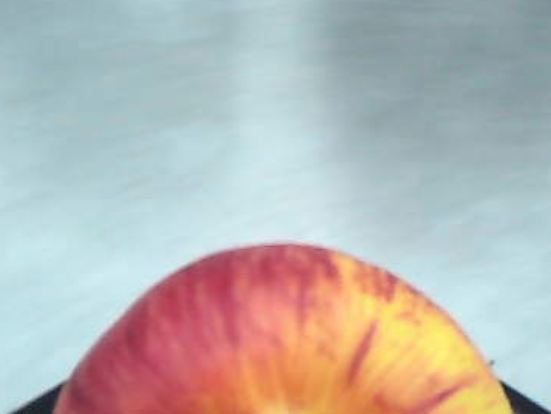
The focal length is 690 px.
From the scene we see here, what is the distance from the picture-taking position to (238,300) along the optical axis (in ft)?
0.297

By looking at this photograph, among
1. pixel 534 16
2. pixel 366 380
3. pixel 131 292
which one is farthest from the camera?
pixel 131 292

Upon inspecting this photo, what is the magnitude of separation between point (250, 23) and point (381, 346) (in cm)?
16.0

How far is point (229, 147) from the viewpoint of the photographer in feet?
0.765

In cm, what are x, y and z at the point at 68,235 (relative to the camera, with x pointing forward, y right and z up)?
(24.3, -7.2, -1.0)

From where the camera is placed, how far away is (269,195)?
234 mm

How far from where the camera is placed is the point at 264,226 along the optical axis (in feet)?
0.772

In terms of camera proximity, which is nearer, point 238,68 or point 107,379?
point 107,379

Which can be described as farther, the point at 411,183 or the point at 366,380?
the point at 411,183

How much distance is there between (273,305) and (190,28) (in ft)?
0.521

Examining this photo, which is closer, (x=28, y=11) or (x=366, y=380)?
(x=366, y=380)

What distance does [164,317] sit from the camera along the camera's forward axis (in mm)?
93

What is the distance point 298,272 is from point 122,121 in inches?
6.15

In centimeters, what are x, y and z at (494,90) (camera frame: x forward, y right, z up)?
(22.2, 6.9, 3.7)

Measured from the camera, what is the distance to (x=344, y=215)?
0.232 m

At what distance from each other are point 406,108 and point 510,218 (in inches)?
1.94

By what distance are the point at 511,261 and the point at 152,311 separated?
0.537ft

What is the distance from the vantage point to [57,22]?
234 millimetres

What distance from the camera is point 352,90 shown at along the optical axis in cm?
22.7

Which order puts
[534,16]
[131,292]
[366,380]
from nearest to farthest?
[366,380], [534,16], [131,292]

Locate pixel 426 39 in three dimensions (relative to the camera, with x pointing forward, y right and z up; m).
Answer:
(0.223, 0.048, 0.052)

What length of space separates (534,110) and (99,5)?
14.3 centimetres

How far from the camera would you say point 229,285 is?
3.66 inches
